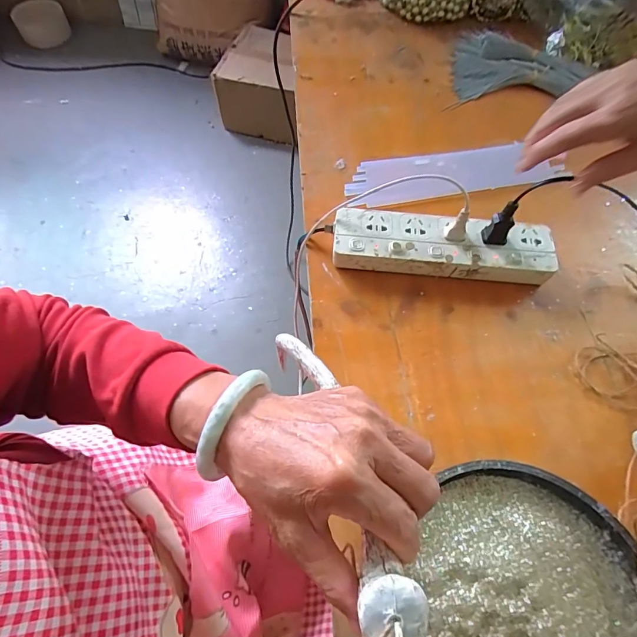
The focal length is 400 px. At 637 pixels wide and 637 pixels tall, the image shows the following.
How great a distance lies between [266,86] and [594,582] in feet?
4.902

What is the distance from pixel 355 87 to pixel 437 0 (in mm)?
249

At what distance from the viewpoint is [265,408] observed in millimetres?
231

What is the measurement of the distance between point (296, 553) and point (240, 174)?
142.5 centimetres

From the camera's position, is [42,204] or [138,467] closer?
[138,467]

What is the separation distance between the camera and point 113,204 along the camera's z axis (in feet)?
4.230

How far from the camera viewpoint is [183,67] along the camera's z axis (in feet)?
5.632

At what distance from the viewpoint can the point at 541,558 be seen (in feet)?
1.098

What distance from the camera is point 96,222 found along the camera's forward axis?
50.62 inches

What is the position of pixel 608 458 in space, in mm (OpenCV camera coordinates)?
(275, 133, 383)

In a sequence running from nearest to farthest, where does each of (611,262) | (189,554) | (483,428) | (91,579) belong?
(91,579) < (189,554) < (483,428) < (611,262)

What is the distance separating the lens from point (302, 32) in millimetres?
715

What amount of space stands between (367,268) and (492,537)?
292 mm

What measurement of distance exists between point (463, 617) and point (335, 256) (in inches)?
13.80

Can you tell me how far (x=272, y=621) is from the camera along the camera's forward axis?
438 mm

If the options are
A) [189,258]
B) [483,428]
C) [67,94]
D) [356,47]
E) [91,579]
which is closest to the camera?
[91,579]

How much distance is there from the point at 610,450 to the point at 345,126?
0.521 metres

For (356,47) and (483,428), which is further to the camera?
(356,47)

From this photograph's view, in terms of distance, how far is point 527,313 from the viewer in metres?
0.461

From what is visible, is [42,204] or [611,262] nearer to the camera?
[611,262]

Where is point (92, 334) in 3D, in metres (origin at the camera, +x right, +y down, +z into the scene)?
(-0.160, 0.011, 0.286)

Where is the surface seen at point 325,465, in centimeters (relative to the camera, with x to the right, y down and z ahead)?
(0.3, 6.9, 18.8)

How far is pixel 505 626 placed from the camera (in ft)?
1.031
